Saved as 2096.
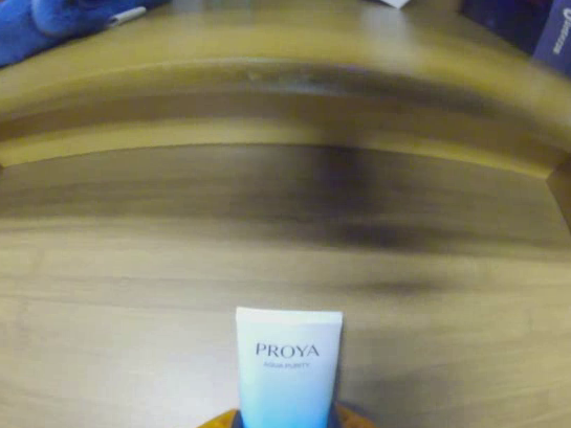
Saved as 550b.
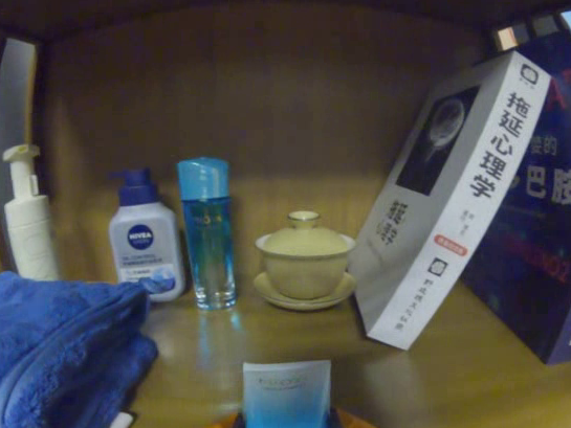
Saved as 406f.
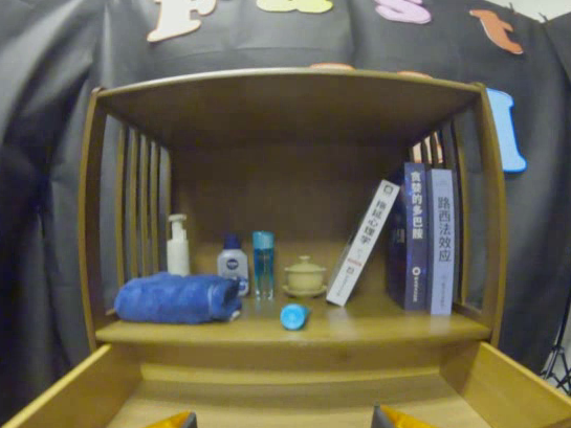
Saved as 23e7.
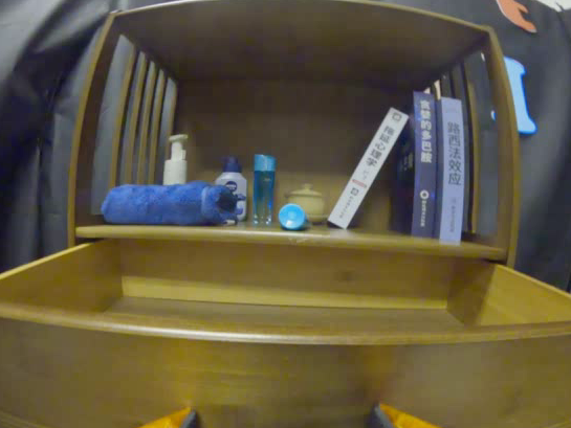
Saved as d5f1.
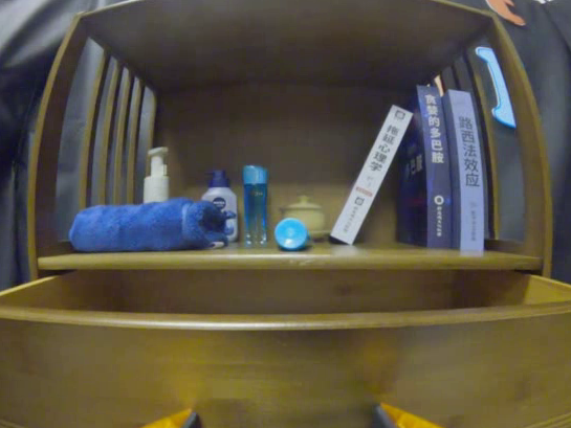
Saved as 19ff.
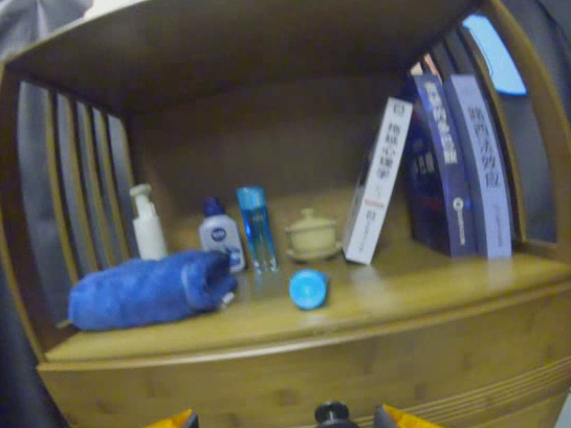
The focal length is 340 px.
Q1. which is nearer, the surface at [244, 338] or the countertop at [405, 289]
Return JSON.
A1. {"estimate": "surface at [244, 338]"}

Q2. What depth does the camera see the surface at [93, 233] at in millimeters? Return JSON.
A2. {"estimate_mm": 413}

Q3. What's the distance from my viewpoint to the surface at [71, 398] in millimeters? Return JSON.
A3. {"estimate_mm": 225}

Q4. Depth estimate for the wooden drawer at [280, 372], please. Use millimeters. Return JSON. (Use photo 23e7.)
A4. {"estimate_mm": 129}

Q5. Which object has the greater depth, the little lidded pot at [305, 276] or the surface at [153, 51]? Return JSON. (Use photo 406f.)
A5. {"estimate": "surface at [153, 51]"}

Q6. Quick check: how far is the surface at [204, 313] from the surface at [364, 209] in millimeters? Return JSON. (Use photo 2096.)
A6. {"estimate_mm": 118}

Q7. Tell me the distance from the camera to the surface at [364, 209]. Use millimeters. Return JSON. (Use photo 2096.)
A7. {"estimate_mm": 209}

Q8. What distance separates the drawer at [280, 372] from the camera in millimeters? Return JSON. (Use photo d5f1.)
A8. {"estimate_mm": 134}

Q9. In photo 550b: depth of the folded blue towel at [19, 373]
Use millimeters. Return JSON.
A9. {"estimate_mm": 86}

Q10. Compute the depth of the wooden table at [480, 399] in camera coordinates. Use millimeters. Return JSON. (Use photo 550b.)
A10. {"estimate_mm": 137}

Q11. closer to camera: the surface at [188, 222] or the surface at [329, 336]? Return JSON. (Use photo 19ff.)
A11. {"estimate": "surface at [329, 336]"}

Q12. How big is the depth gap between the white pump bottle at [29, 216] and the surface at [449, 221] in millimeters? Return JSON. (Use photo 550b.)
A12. {"estimate_mm": 53}

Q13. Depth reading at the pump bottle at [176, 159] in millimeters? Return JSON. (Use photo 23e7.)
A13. {"estimate_mm": 625}

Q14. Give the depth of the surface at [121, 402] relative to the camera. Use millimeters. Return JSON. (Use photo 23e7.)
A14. {"estimate_mm": 129}

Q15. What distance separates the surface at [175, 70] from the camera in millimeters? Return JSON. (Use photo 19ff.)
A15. {"estimate_mm": 462}

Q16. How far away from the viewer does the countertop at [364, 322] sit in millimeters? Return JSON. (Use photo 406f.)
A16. {"estimate_mm": 447}

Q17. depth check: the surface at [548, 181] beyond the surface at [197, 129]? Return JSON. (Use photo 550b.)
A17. {"estimate": false}

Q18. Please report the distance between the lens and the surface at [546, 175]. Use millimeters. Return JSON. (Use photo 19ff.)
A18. {"estimate_mm": 660}

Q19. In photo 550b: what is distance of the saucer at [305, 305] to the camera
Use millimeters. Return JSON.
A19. {"estimate_mm": 250}

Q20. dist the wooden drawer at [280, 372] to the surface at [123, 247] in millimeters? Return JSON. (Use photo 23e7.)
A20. {"estimate_mm": 393}

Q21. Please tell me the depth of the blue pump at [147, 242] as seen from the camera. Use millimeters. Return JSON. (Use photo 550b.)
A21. {"estimate_mm": 275}

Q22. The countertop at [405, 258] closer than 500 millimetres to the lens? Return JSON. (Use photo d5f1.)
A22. {"estimate": true}

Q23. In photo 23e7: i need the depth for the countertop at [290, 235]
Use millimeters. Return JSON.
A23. {"estimate_mm": 365}

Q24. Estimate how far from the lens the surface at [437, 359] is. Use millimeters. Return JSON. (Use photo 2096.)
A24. {"estimate_mm": 146}

